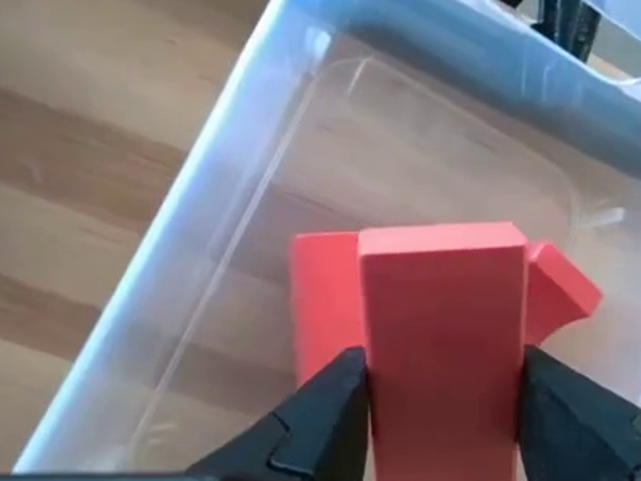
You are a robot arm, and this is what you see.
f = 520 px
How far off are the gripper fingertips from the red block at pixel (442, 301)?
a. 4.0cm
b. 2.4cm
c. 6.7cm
b
